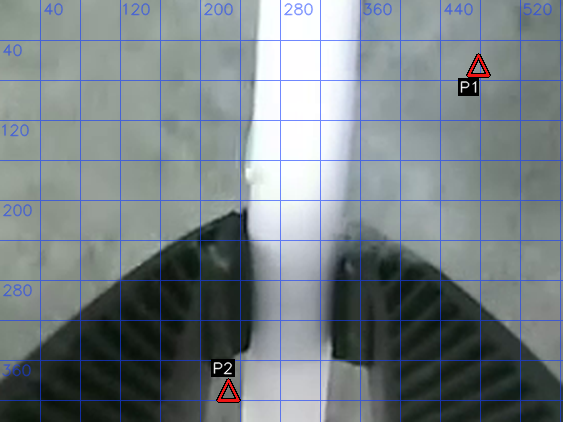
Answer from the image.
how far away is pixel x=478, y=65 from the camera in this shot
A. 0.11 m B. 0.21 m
B
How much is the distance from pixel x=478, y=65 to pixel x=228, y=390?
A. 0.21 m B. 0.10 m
B
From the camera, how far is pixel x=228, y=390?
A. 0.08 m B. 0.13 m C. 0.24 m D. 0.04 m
C
